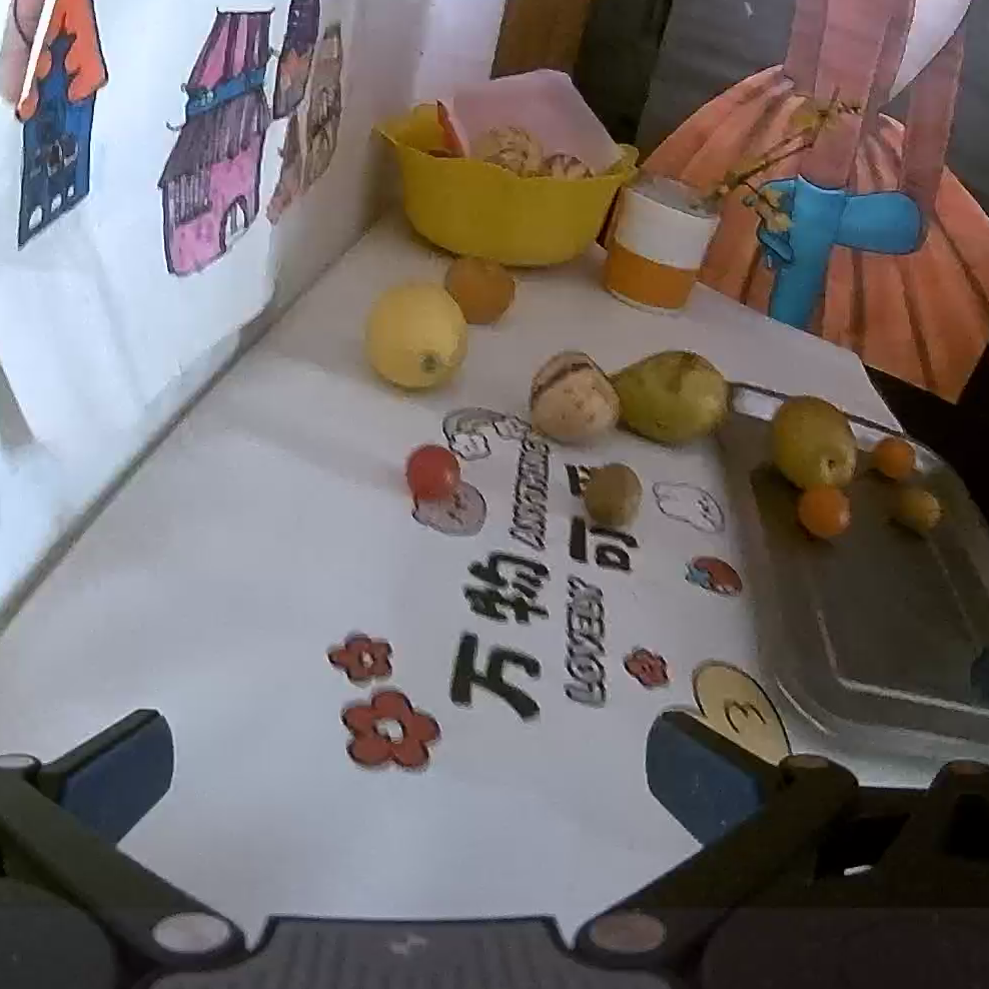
If this image were projected onto a thin translucent screen, which side of the small brown fruit at 612,491 would the small red tomato at 434,471 seem to be on, right or left, to someone standing behind the screen? -> right
Does a push to the left in the image carry the lemon toward or away from the small brown fruit at 612,491? -> away from
Switching this landscape shot to portrait by rotating it 90 degrees to the right, is the lemon above or below the pear? -> above
Which of the two gets the larger horizontal pixel coordinate, the small red tomato at 434,471 or the pear? -> the pear
